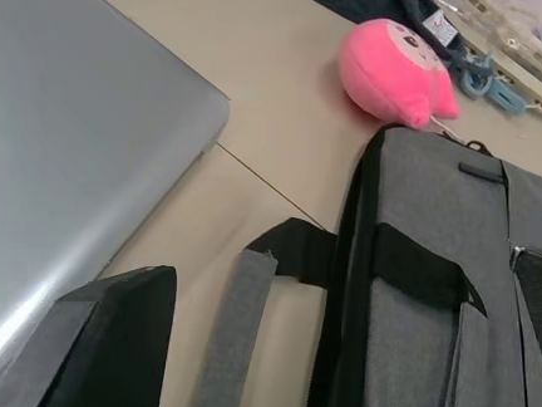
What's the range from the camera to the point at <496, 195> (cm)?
30.3
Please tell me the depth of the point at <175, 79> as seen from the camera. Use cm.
27.5
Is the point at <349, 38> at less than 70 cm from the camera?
yep
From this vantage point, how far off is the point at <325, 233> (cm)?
26.8
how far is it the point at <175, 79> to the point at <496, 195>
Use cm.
20.4
